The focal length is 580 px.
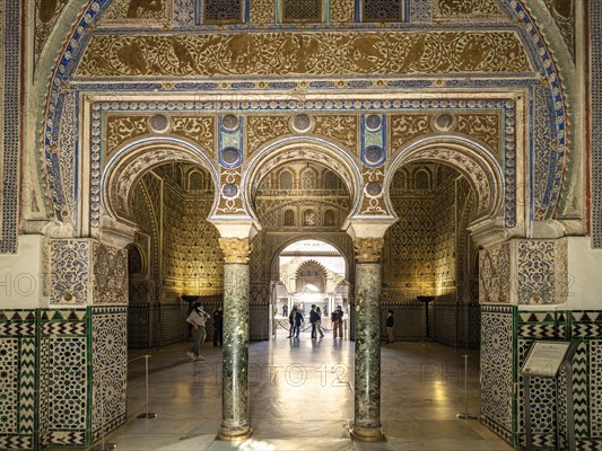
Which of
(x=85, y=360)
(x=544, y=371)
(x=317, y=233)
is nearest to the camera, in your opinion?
(x=544, y=371)

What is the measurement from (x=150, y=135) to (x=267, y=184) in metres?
11.1

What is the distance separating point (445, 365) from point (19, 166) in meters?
8.93

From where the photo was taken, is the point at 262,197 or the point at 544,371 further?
the point at 262,197

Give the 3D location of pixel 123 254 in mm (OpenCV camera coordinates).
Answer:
(-2111, 343, 6897)

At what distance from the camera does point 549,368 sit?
5.08m

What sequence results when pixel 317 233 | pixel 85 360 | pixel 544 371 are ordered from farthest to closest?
pixel 317 233 → pixel 85 360 → pixel 544 371

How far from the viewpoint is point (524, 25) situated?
6004mm

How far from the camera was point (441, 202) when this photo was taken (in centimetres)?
1650

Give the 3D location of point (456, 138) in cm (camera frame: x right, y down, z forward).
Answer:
(166, -93, 614)

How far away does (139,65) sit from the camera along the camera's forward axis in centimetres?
618

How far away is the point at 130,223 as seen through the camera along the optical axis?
6.72m

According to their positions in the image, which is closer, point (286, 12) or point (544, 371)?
point (544, 371)

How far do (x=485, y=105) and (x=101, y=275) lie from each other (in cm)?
450

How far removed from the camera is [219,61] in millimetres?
6162

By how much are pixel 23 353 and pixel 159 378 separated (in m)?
4.43

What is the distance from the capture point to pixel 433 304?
672 inches

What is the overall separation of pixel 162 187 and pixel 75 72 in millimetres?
9135

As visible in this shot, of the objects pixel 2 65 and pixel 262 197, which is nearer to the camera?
pixel 2 65

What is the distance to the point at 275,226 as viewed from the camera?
17334 millimetres

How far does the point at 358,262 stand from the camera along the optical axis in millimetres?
6340

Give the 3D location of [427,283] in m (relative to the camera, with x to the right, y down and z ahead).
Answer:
(3.71, 1.70, 16.91)

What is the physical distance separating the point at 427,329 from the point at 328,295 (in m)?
12.9
